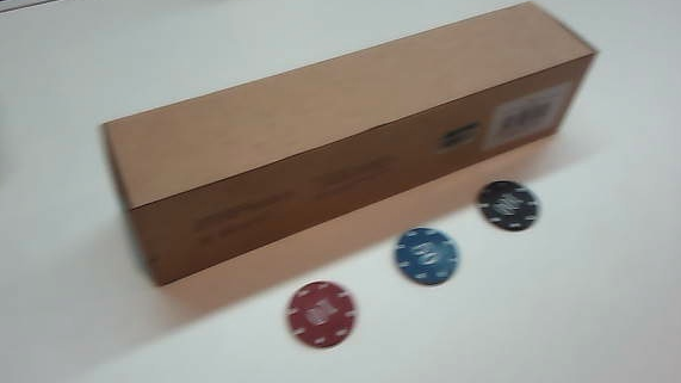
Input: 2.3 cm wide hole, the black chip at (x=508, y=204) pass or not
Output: no
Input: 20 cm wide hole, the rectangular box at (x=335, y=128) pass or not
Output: yes
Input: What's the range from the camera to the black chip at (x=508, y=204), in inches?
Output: 14 in
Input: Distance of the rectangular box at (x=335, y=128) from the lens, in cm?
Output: 29 cm
